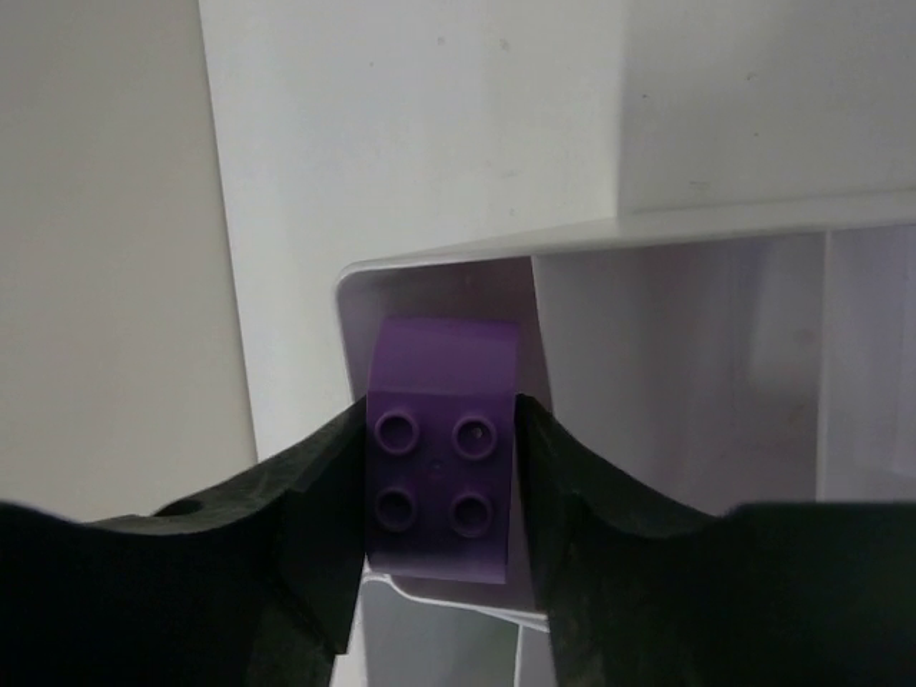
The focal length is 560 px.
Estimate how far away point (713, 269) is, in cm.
20.4
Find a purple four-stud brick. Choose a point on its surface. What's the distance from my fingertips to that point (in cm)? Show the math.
Where the fingertips would meet: at (448, 411), depth: about 14.9 cm
Purple four-stud brick: at (440, 437), depth: about 12.4 cm
Forward = object depth - fingertip depth = 12.4 - 14.9 = -2.5 cm
Right of the fingertips: about -0.1 cm
Down from the fingertips: about 0.2 cm
Total distance = sqrt(forward^2 + right^2 + down^2) = sqrt((-2.5)^2 + (-0.1)^2 + 0.2^2) = 2.5 cm
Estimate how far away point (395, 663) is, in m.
0.199
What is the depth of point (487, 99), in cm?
25.7
